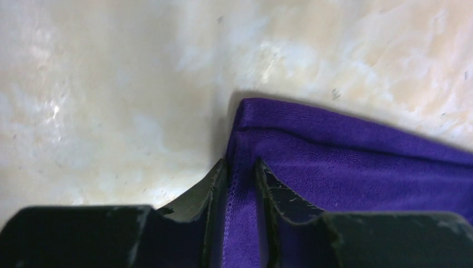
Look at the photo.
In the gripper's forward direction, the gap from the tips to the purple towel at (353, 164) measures 1.3 cm.
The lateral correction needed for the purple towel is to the right.
